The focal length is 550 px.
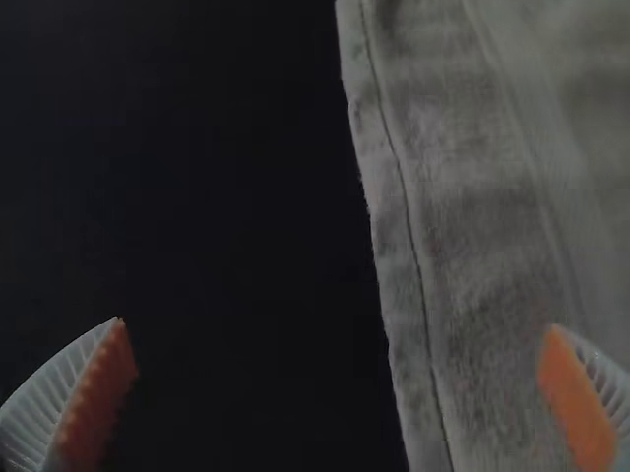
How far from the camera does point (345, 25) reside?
222 mm

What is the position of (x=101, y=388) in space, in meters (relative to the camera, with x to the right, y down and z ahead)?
(-0.049, 0.029, 0.098)

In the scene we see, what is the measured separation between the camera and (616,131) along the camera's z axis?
197mm

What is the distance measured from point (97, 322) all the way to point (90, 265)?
0.02m

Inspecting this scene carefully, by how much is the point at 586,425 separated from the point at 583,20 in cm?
20.8

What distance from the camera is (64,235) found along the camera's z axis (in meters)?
0.20

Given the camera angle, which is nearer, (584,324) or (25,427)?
(25,427)

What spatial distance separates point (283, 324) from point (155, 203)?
0.07m

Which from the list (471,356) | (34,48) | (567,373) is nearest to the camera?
(567,373)

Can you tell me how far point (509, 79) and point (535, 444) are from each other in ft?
0.47

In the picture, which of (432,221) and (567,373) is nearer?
(567,373)

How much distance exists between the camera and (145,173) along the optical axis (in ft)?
0.67

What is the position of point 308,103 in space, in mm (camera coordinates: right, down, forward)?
(-12, -57, 211)

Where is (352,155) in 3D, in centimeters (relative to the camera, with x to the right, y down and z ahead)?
(0.5, -3.4, 20.1)

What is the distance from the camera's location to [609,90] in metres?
0.20

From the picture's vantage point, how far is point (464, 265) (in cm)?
18.1

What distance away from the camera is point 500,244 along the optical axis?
0.18 m

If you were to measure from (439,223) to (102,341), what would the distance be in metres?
0.12

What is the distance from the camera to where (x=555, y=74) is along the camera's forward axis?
8.19 inches

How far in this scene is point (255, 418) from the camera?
0.556 feet

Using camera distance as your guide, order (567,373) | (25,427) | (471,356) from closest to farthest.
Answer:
(25,427), (567,373), (471,356)

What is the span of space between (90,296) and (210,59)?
115mm
